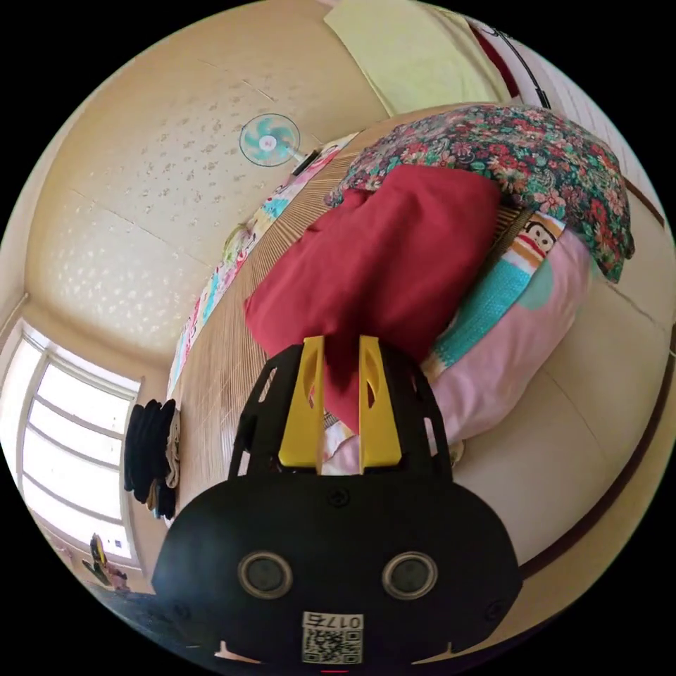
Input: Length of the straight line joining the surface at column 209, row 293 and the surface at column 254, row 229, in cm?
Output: 53.5 centimetres.
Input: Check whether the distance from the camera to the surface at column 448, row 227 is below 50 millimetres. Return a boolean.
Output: False
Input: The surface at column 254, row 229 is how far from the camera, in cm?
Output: 97.9 centimetres.
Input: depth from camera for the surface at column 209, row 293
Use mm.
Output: 1152 millimetres.
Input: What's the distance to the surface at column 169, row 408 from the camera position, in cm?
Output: 71.5 centimetres.
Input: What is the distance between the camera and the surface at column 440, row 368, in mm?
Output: 148 millimetres.
